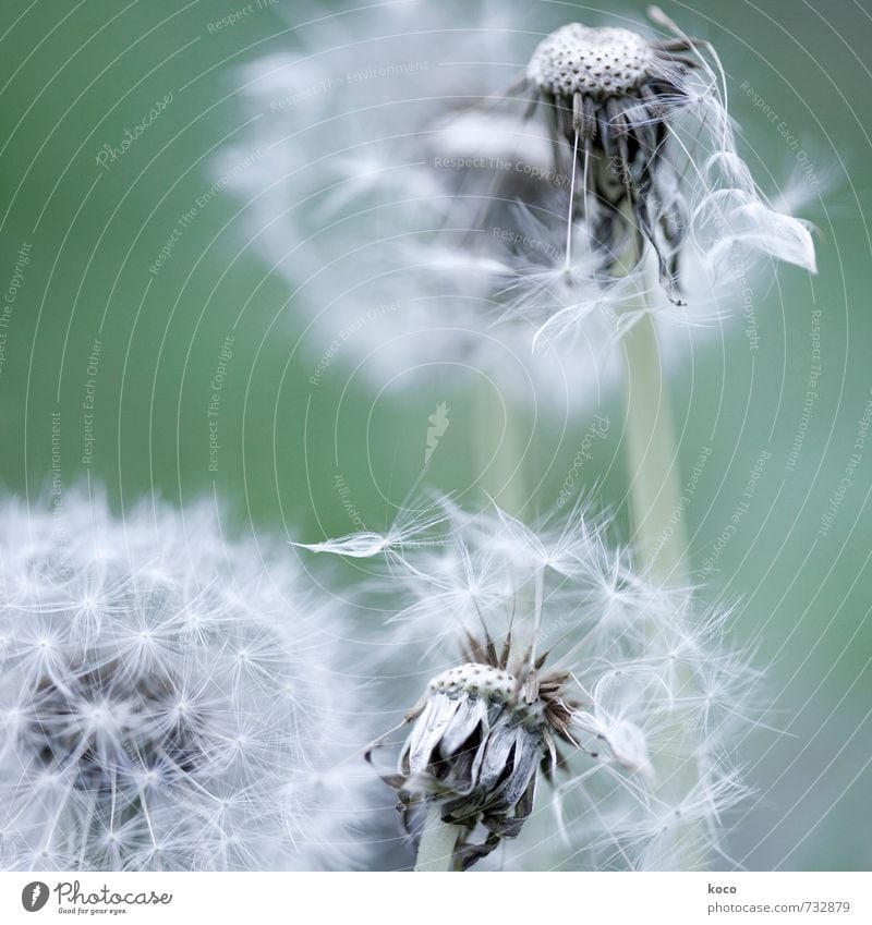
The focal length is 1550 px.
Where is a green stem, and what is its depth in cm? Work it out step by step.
Position in the image: (658, 536)
Opposite edges: (641, 301), (689, 867)
Span in pixels = sqrt((689 - 641)**2 + (867 - 301)**2) = 568 px
Actual span ~ 4.8 cm
Distance from the camera = focal length * actual span / span in pixels = 1550 * 4.8 / 568 = 13.1 cm
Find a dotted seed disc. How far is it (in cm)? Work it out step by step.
Position in the image: (590, 61)
Opposite edges: (529, 64), (652, 58)
Span in pixels = sqrt((652 - 529)**2 + (64 - 58)**2) = 123 px
Actual span ~ 1.0 cm
Distance from the camera = focal length * actual span / span in pixels = 1550 * 1.0 / 123 = 12.6 cm
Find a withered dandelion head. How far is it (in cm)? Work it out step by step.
Position in the image: (651, 145)
Opposite edges: (555, 32), (808, 267)
Span in pixels = sqrt((808 - 555)**2 + (267 - 32)**2) = 345 px
Actual span ~ 2.9 cm
Distance from the camera = focal length * actual span / span in pixels = 1550 * 2.9 / 345 = 13.0 cm
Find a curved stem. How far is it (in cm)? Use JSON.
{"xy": [437, 842], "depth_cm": 12.4}
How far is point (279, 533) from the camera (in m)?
0.127
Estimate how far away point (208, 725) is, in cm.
12.4
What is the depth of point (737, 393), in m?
0.132
